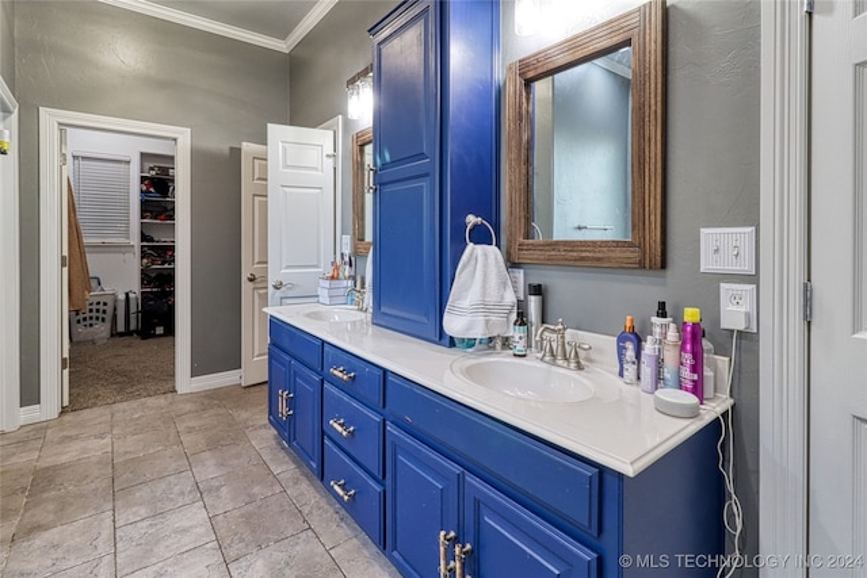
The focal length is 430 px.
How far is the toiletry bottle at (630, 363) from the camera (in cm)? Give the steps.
Opposite edges: (630, 341), (630, 384)
Physical span ≈ 12.5 cm
Apparent span = 384 - 341 = 43 px
Distance from the camera = focal length * physical span / apparent span = 430 * 12.5 / 43 = 125.0 cm
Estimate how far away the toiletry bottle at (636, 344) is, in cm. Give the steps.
Opposite edges: (625, 316), (624, 376)
Physical span ≈ 17.3 cm
Apparent span = sqrt((625 - 624)^2 + (376 - 316)^2) = 60 px
Distance from the camera = focal length * physical span / apparent span = 430 * 17.3 / 60 = 124.0 cm
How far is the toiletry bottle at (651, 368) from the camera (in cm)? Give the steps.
Opposite edges: (651, 335), (648, 393)
Physical span ≈ 15.4 cm
Apparent span = sqrt((651 - 648)^2 + (393 - 335)^2) = 58 px
Distance from the camera = focal length * physical span / apparent span = 430 * 15.4 / 58 = 114.2 cm
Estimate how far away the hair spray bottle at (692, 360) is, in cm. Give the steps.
Opposite edges: (699, 308), (699, 403)
Physical span ≈ 24.0 cm
Apparent span = 403 - 308 = 95 px
Distance from the camera = focal length * physical span / apparent span = 430 * 24.0 / 95 = 108.6 cm
